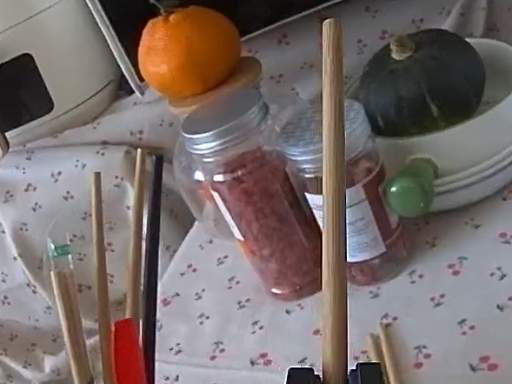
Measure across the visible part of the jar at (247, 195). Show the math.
Real size ≈ 15.5 cm
Opposite edges: (208, 103), (291, 299)
Apparent size = √((291 - 208)² + (299 - 103)²) = 213 px
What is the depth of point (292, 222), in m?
0.44
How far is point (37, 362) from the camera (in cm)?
72.8
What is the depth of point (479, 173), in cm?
45.2
